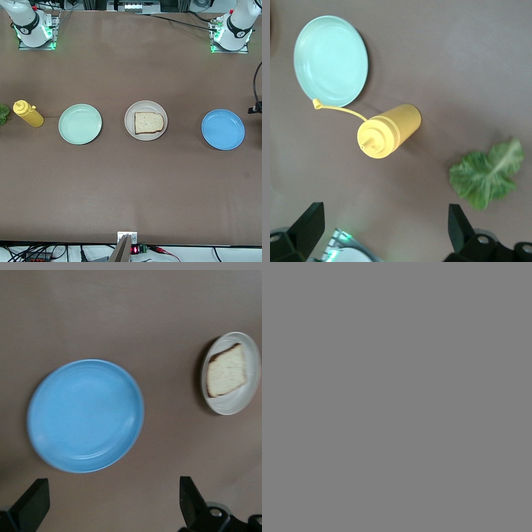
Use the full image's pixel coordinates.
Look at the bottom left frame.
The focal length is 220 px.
- How far away does the beige plate located at x=241, y=398 sit from the point where this was shot? Tell me briefly.
- Estimated at 569 millimetres.
- How much is the width of the blue plate located at x=85, y=415? Tell me briefly.
- The blue plate located at x=85, y=415: about 204 millimetres.
- Estimate the distance from the camera to the blue plate located at x=85, y=415. Tell me briefly.
- Roughly 390 millimetres.
